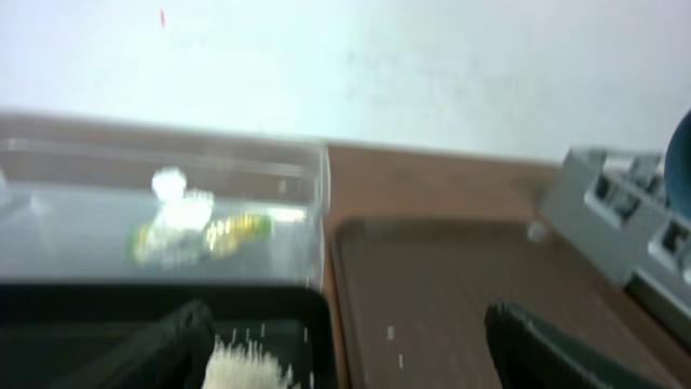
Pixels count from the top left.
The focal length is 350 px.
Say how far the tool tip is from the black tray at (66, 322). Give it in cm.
27.0 centimeters

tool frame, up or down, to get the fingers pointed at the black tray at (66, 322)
down

